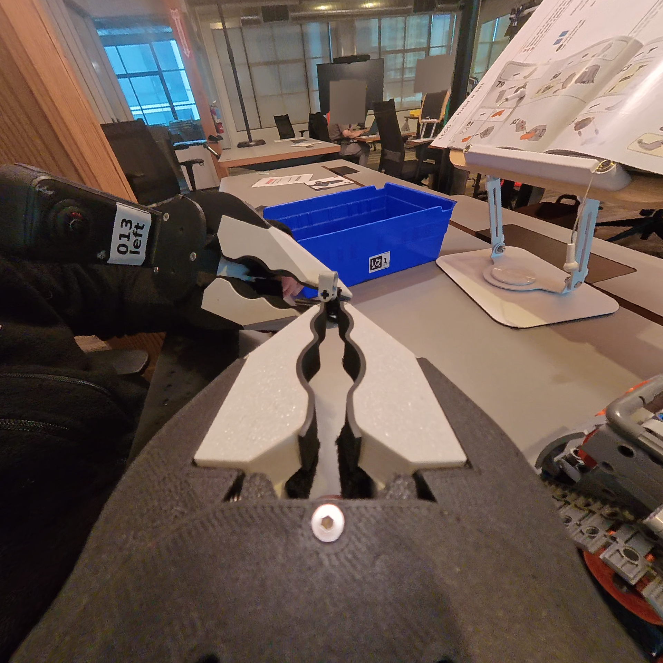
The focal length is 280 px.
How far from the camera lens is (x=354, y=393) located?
0.265ft

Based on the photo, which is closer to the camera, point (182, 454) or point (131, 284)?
point (182, 454)

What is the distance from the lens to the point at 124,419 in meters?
0.269

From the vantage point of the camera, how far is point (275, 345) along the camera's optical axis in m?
0.100

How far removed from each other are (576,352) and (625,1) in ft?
1.317

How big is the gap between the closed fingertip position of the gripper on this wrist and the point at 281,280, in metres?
0.077

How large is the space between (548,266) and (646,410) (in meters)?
0.412

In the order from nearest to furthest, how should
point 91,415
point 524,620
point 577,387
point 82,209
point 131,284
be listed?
point 524,620, point 82,209, point 91,415, point 577,387, point 131,284

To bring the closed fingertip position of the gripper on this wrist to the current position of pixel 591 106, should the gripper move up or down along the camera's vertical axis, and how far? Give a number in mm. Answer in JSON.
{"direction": "up", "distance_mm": 219}

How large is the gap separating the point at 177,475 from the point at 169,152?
573.0cm

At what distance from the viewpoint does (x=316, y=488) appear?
22.9 centimetres

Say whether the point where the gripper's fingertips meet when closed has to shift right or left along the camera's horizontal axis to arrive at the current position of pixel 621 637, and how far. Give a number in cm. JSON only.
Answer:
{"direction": "right", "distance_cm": 4.2}

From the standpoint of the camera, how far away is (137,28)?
422.7 centimetres

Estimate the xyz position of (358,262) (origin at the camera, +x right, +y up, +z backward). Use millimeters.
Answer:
(43, 111, -444)

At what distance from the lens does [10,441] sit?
7.01 inches

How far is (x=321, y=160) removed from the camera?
74.49 inches

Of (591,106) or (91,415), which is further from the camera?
(591,106)

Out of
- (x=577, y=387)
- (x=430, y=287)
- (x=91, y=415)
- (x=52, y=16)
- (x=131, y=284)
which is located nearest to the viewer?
(x=91, y=415)

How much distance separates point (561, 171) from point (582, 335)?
18.8cm

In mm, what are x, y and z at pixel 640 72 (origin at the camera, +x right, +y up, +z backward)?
(294, 247, -265)

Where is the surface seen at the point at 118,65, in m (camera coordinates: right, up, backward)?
(-3.439, 4.297, -4.487)

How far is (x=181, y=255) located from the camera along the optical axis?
0.198m

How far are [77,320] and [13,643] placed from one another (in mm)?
297

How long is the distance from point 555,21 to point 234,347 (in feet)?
2.053

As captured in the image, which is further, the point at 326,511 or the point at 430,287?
the point at 430,287

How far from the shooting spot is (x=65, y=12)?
3.427 meters

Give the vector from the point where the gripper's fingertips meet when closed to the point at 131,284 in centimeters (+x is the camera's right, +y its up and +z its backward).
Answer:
(-25.9, 4.6, -20.7)
